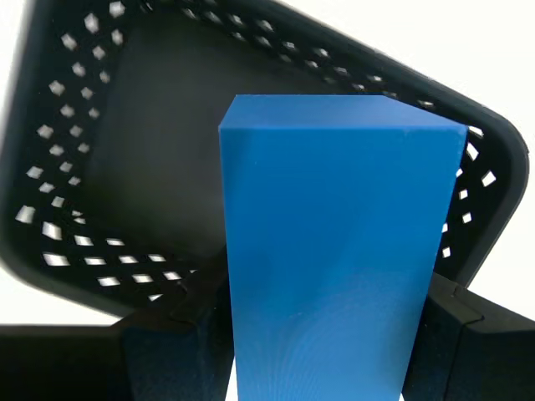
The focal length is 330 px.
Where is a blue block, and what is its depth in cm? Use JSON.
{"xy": [338, 183], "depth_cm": 5.8}
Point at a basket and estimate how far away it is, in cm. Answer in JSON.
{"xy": [129, 83], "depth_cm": 19.1}
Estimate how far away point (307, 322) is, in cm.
7.2
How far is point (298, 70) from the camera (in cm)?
19.1
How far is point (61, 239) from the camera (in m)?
0.18
